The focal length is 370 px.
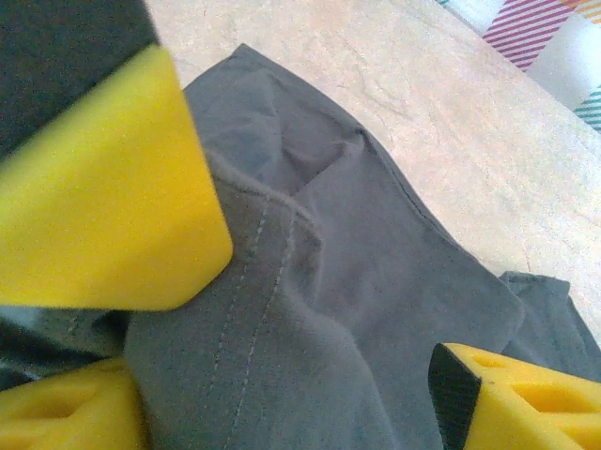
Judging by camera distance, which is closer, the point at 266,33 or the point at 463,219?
the point at 463,219

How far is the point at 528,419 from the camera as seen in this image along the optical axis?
0.191ft

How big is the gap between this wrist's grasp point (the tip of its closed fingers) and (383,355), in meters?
0.154

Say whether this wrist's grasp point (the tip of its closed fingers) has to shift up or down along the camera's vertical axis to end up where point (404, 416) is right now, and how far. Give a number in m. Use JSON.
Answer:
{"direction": "down", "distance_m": 0.075}

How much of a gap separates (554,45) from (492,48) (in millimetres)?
76

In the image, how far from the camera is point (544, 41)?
19.18 inches

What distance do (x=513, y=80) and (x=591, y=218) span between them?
0.226m

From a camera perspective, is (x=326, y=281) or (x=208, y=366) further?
(x=326, y=281)

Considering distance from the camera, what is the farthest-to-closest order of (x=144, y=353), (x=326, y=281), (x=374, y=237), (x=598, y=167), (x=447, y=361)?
(x=598, y=167) → (x=374, y=237) → (x=326, y=281) → (x=447, y=361) → (x=144, y=353)

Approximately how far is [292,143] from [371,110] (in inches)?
4.54

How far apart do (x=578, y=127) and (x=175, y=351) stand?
0.553 meters

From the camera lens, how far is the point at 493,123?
420 millimetres

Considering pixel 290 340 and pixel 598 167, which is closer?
pixel 290 340

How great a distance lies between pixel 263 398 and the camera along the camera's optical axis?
0.071 m

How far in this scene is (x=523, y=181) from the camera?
373mm

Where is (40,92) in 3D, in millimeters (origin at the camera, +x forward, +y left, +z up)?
(33, 23, 12)

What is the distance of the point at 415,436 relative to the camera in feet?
0.676

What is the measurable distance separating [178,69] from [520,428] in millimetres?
398

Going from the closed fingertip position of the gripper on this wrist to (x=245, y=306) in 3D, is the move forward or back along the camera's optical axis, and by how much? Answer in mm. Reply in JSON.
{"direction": "back", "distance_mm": 26}

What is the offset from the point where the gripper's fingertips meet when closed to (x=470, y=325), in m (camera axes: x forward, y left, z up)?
(0.154, -0.116, -0.032)

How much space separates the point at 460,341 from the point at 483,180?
7.42 inches

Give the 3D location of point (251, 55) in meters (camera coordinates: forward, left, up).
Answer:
(0.391, 0.048, 0.182)

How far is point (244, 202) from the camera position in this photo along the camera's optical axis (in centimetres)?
6.6

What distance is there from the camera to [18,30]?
0.102ft

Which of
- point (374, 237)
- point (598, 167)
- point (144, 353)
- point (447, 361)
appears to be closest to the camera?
point (144, 353)

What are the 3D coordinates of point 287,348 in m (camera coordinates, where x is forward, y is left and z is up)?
(0.074, 0.002, -0.024)

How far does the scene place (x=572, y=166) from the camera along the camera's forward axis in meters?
0.403
